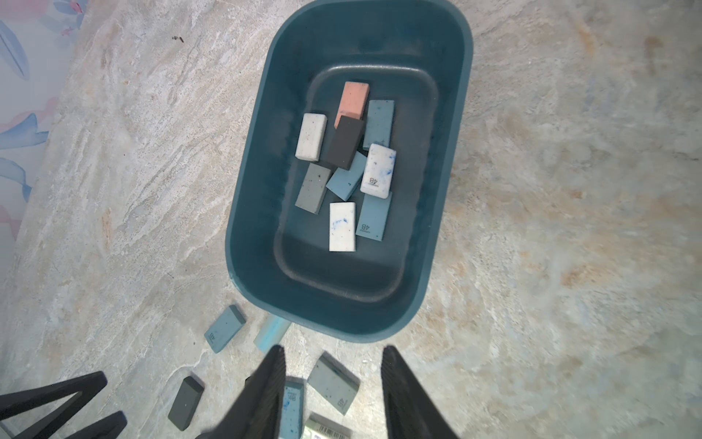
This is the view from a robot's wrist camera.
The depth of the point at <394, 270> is 22.7 cm.
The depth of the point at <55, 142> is 40.3 cm.
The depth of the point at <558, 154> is 20.5 cm.
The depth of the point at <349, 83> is 24.8 cm.
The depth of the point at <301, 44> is 23.2 cm.
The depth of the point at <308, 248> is 25.3 cm.
